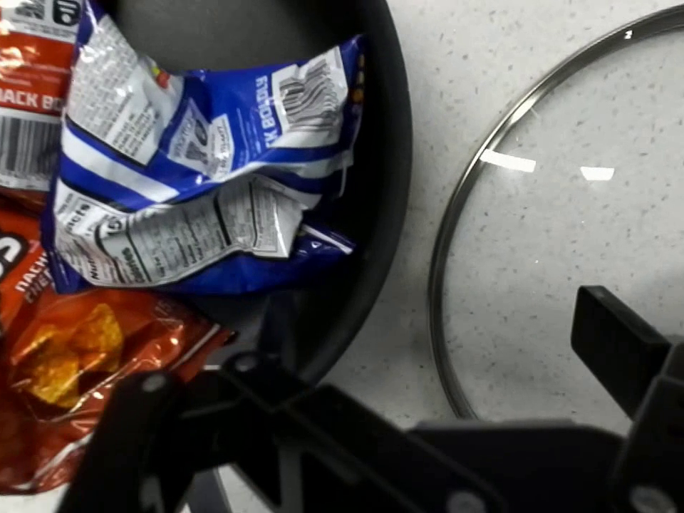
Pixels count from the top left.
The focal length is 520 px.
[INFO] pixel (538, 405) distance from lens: 29 cm
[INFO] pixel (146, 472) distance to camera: 8 cm
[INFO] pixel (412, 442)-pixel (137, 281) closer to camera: pixel (412, 442)
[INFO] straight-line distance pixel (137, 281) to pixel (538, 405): 22 cm
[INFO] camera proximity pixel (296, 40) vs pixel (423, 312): pixel (296, 40)
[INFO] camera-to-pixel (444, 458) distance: 8 cm
